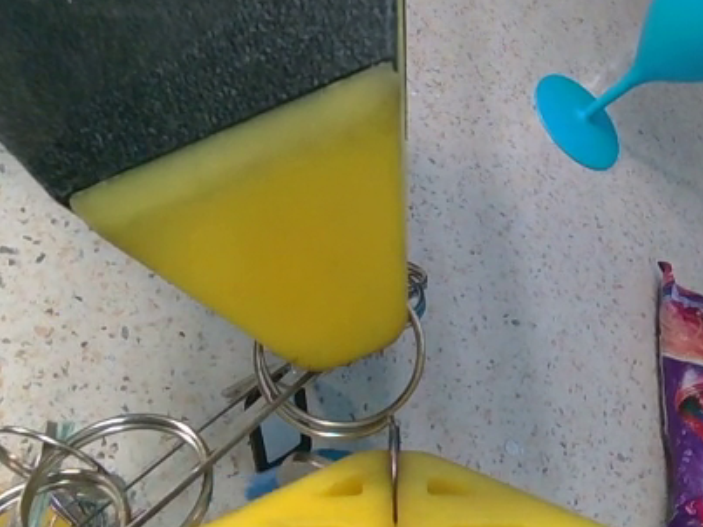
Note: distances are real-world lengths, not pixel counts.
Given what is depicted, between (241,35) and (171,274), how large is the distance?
2.6cm

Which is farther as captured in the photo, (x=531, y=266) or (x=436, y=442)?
(x=531, y=266)

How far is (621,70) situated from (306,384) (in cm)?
39.5

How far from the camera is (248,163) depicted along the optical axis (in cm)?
6.5

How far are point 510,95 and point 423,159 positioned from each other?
0.10 meters

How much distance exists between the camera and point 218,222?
0.07 meters

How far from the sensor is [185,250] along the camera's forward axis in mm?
70

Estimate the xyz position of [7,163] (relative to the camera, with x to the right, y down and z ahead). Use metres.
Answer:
(-0.122, -0.036, 0.247)

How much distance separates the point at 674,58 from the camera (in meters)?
0.36

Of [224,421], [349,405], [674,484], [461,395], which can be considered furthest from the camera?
[674,484]

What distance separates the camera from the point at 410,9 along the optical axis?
410mm

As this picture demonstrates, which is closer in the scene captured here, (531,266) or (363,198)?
(363,198)

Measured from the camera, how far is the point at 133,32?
6.4 centimetres

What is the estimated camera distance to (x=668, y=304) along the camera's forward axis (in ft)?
1.26

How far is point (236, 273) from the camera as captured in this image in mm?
74

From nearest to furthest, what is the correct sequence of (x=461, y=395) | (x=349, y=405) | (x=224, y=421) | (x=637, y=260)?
(x=224, y=421) < (x=349, y=405) < (x=461, y=395) < (x=637, y=260)

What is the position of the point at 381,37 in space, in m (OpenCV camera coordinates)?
(0.003, -0.021, 0.062)

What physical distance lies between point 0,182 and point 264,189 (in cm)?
21.1

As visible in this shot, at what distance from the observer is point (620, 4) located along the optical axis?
22.42 inches

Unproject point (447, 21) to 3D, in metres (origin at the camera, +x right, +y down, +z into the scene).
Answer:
(0.061, -0.153, 0.424)

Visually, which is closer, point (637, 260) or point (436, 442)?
point (436, 442)

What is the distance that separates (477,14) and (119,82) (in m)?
0.42
